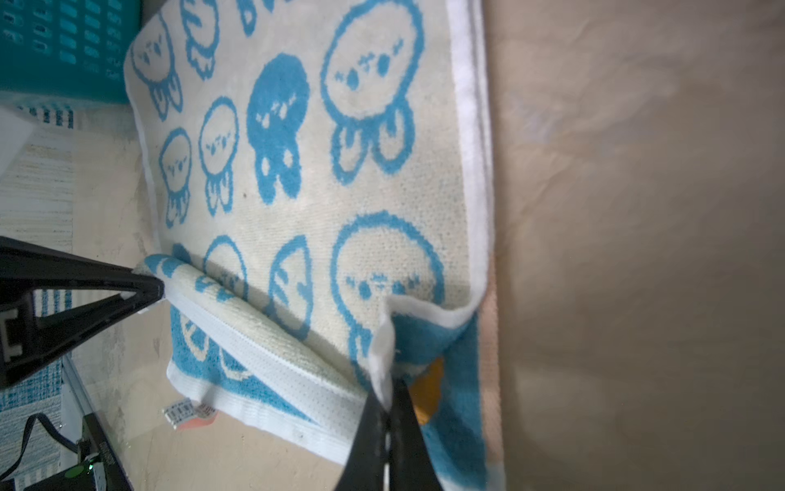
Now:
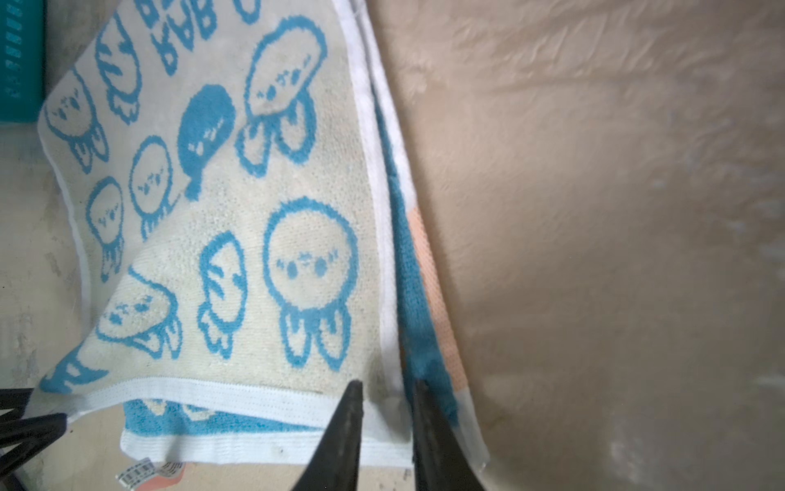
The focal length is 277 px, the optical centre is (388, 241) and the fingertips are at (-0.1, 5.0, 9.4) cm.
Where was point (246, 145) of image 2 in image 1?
[342, 153]
